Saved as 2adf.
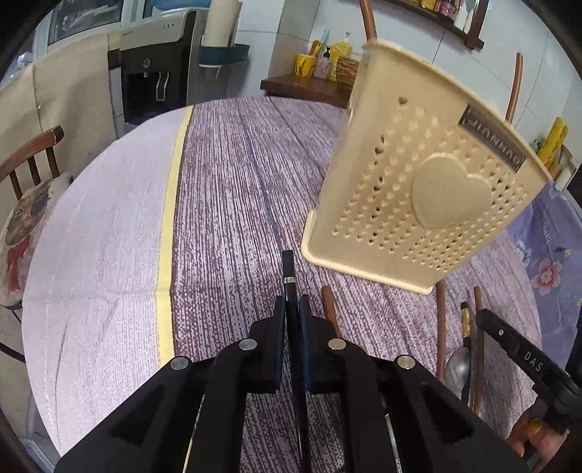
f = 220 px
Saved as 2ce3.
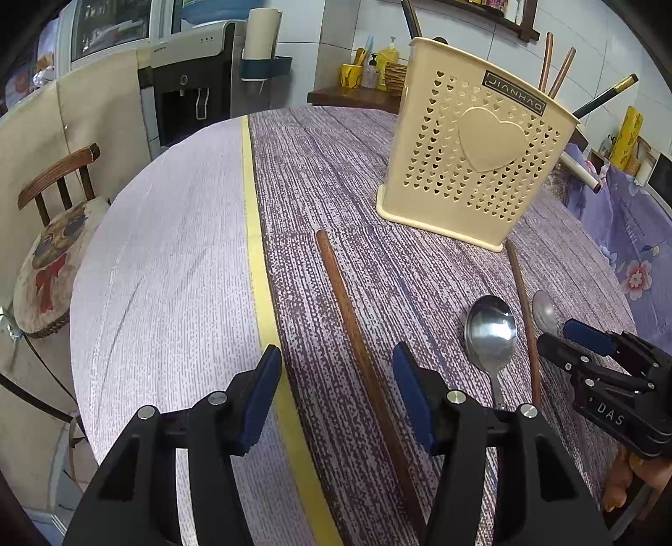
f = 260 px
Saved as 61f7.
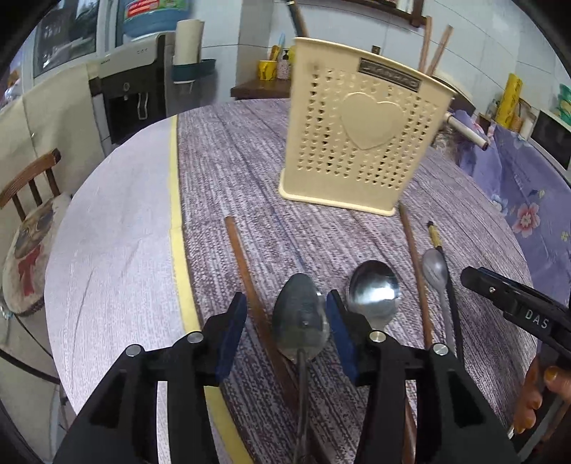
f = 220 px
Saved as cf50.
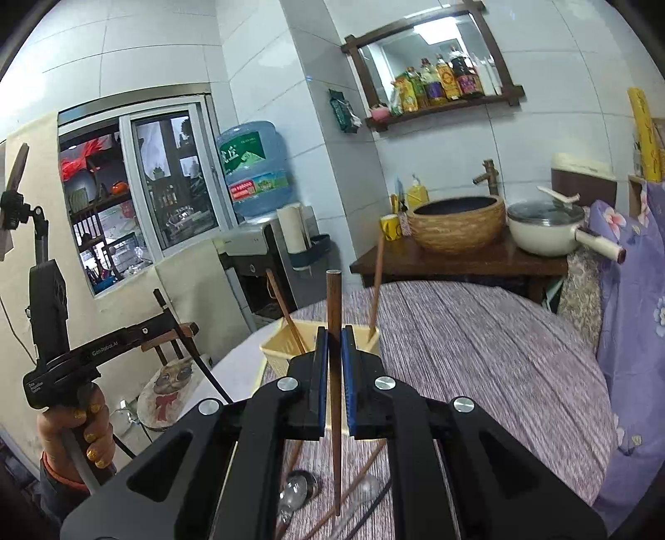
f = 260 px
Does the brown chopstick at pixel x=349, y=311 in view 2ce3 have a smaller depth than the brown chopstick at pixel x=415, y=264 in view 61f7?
Yes
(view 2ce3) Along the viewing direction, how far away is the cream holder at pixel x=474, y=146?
147 mm
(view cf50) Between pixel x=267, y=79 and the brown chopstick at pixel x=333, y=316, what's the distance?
1204 mm
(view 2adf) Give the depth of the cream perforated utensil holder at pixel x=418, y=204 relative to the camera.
110 mm
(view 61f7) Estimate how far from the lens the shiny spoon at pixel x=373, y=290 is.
137 mm
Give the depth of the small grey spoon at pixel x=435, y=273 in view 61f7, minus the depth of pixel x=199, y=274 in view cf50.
-844 mm
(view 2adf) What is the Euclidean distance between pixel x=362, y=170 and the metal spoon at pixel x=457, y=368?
184 mm
